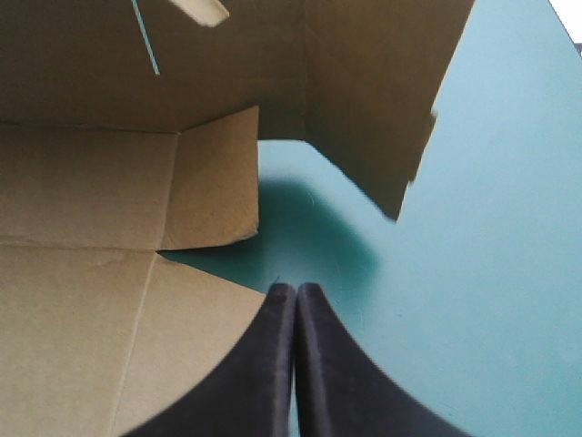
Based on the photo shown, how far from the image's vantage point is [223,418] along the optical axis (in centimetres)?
6.3

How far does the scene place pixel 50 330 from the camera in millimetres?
294

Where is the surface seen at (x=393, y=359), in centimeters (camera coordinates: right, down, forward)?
(6.6, 10.3, 28.9)

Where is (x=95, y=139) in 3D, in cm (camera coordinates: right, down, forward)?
(-15.7, -4.6, 36.4)

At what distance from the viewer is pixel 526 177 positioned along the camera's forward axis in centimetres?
36.4

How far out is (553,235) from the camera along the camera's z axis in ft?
1.104

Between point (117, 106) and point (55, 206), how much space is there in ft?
0.288

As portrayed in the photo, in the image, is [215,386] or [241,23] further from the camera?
[241,23]

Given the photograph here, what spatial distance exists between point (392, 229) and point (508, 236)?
85 millimetres

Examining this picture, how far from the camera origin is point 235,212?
0.306 m

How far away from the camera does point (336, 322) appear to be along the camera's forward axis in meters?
0.096

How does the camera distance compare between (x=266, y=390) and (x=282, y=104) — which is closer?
(x=266, y=390)

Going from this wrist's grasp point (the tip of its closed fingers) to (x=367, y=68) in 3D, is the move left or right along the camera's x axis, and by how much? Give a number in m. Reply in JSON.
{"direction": "right", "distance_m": 0.038}

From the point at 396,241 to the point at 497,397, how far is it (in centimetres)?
11.6

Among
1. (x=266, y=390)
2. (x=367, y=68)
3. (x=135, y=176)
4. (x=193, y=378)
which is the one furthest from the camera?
(x=135, y=176)

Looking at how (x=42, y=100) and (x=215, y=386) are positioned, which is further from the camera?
(x=42, y=100)

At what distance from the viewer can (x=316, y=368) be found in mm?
79

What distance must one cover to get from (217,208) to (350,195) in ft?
0.350

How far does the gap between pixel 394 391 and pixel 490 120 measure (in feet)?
1.225

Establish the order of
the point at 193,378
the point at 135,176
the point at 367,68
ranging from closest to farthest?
the point at 367,68 < the point at 193,378 < the point at 135,176

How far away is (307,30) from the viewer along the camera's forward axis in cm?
25.1

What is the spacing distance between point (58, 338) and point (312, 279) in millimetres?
170

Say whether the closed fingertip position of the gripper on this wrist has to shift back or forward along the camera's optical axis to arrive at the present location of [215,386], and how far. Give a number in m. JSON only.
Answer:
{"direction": "back", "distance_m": 0.050}

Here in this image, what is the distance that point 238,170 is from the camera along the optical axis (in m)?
0.311

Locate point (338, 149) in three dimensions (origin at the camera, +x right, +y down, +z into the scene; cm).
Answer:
(3.5, -3.4, 31.8)

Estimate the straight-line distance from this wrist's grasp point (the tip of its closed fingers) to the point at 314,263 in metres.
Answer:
0.202

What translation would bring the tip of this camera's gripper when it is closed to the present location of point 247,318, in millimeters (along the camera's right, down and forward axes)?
(-30, 49, 179)
